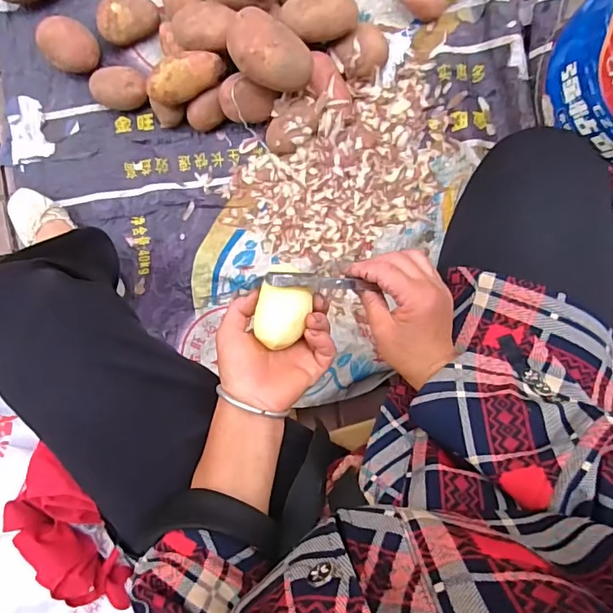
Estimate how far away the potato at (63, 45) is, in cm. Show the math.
Edges: (36, 45), (99, 45)
True size: about 9.9 cm
Size in the image = 99 - 36 = 63 px
Focal length: about 480 px
Depth = focal length * true size / size in the image = 480 * 9.9 / 63 = 75.4 cm
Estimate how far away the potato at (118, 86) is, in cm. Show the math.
Edges: (89, 88), (146, 88)
True size: about 9.3 cm
Size in the image = 146 - 89 = 57 px
Depth = focal length * true size / size in the image = 480 * 9.3 / 57 = 78.3 cm
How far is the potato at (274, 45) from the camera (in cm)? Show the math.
Edges: (229, 26), (308, 82)
True size: about 13.8 cm
Size in the image = sqrt((308 - 229)^2 + (82 - 26)^2) = 97 px
Depth = focal length * true size / size in the image = 480 * 13.8 / 97 = 68.3 cm
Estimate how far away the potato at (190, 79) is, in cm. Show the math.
Edges: (146, 88), (225, 67)
True size: about 12.3 cm
Size in the image = sqrt((225 - 146)^2 + (88 - 67)^2) = 82 px
Depth = focal length * true size / size in the image = 480 * 12.3 / 82 = 72.0 cm
